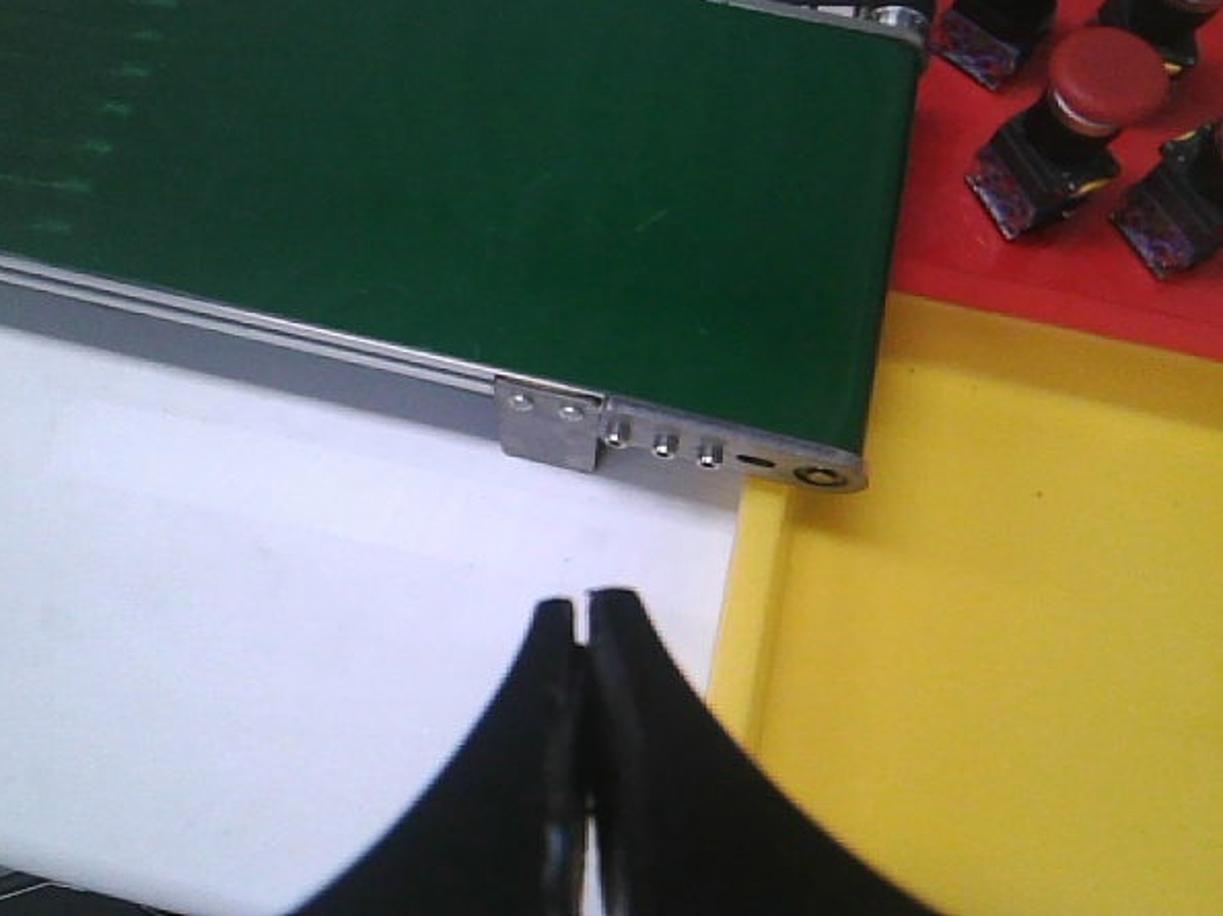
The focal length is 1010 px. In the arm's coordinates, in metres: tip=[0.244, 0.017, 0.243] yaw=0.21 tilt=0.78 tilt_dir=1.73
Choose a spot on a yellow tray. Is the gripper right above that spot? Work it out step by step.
Yellow tray: pixel (981, 653)
Spot straight below the gripper: (571, 791)
Offset right in the image ~ 0.136 m
Offset up in the image ~ 0.040 m
Image right, in the arm's axes = (cos(yaw), sin(yaw)) = (cos(0.21), sin(0.21)) = (0.978, 0.208)
Image up, in the arm's axes = (-sin(yaw), cos(yaw)) = (-0.208, 0.978)
Move = offset right * image right + offset up * image up = 0.136 * (0.978, 0.208) + 0.040 * (-0.208, 0.978) = (0.125, 0.067) m
Target = tip + move = (0.244, 0.017) + (0.125, 0.067) = (0.369, 0.084) m
Length of the move = sqrt(0.125**2 + 0.067**2) = 0.142 m
Lined up (within 0.02 m)? 0.142 >= 0.02, so no
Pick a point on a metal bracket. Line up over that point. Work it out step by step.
Metal bracket: pixel (546, 423)
Spot straight below the gripper: (571, 791)
Offset right in the image ~ -0.008 m
Offset up in the image ~ 0.104 m
Image right, in the arm's axes = (cos(yaw), sin(yaw)) = (cos(0.21), sin(0.21)) = (0.978, 0.208)
Image up, in the arm's axes = (-sin(yaw), cos(yaw)) = (-0.208, 0.978)
Move = offset right * image right + offset up * image up = -0.008 * (0.978, 0.208) + 0.104 * (-0.208, 0.978) = (-0.029, 0.100) m
Target = tip + move = (0.244, 0.017) + (-0.029, 0.100) = (0.215, 0.117) m
Length of the move = sqrt((-0.029)**2 + 0.100**2) = 0.104 m
Already lined up (within 0.02 m)? 0.104 >= 0.02, so no
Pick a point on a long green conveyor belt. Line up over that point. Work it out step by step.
Long green conveyor belt: pixel (587, 200)
Spot straight below the gripper: (571, 791)
Offset right in the image ~ 0.006 m
Offset up in the image ~ 0.169 m
Image right, in the arm's axes = (cos(yaw), sin(yaw)) = (cos(0.21), sin(0.21)) = (0.978, 0.208)
Image up, in the arm's axes = (-sin(yaw), cos(yaw)) = (-0.208, 0.978)
Move = offset right * image right + offset up * image up = 0.006 * (0.978, 0.208) + 0.169 * (-0.208, 0.978) = (-0.029, 0.167) m
Target = tip + move = (0.244, 0.017) + (-0.029, 0.167) = (0.215, 0.184) m
Length of the move = sqrt((-0.029)**2 + 0.167**2) = 0.169 m
Already lined up (within 0.02 m)? 0.169 >= 0.02, so no
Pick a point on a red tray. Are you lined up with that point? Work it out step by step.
Red tray: pixel (1075, 276)
Spot straight below the gripper: (571, 791)
Offset right in the image ~ 0.195 m
Offset up in the image ~ 0.179 m
Image right, in the arm's axes = (cos(yaw), sin(yaw)) = (cos(0.21), sin(0.21)) = (0.978, 0.208)
Image up, in the arm's axes = (-sin(yaw), cos(yaw)) = (-0.208, 0.978)
Move = offset right * image right + offset up * image up = 0.195 * (0.978, 0.208) + 0.179 * (-0.208, 0.978) = (0.153, 0.216) m
Target = tip + move = (0.244, 0.017) + (0.153, 0.216) = (0.397, 0.233) m
Length of the move = sqrt(0.153**2 + 0.216**2) = 0.265 m
Lined up (within 0.02 m)? 0.265 >= 0.02, so no
